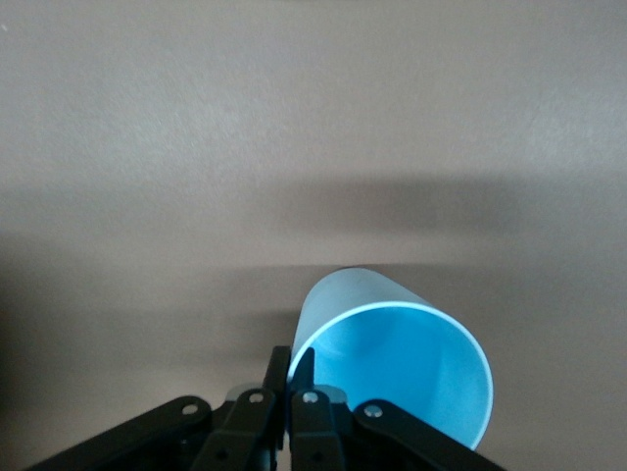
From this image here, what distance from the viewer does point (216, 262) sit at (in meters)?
0.217

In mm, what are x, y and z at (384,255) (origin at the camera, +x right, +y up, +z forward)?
(38, -9, 215)

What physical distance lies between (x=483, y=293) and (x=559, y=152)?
0.087 metres

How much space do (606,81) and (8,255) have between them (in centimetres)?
34.2

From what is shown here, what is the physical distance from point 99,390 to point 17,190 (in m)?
0.127

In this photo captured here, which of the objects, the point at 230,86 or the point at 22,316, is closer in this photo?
the point at 230,86

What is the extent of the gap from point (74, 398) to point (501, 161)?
0.950ft

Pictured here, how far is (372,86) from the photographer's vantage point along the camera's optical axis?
0.198m

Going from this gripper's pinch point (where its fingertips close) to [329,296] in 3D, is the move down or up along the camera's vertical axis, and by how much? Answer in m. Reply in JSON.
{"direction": "up", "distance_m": 0.037}

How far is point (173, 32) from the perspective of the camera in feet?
0.637

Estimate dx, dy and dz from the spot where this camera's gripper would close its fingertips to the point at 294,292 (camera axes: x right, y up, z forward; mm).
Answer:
(-2, 32, 55)

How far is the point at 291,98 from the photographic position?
199 millimetres

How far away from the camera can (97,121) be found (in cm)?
20.3

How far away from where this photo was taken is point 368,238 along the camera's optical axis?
0.213m

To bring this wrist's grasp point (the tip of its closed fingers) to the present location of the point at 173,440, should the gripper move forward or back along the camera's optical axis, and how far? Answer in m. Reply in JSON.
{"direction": "back", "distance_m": 0.062}

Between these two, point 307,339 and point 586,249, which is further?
point 586,249

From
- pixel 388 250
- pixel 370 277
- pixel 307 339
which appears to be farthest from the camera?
pixel 388 250

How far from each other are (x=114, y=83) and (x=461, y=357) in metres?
0.215

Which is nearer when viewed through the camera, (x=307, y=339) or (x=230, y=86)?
(x=307, y=339)

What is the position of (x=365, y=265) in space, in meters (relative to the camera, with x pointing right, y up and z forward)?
(0.028, -0.015, 0.216)

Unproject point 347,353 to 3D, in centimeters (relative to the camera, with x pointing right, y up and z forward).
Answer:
(1.8, -6.7, 22.3)

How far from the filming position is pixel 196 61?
19.7cm

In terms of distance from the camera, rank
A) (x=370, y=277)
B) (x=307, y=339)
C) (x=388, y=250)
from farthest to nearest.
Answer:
1. (x=388, y=250)
2. (x=370, y=277)
3. (x=307, y=339)

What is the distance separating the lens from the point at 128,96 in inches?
7.89

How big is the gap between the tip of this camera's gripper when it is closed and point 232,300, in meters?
0.074

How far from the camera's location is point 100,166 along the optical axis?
20.8 centimetres

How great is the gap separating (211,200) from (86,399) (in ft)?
0.494
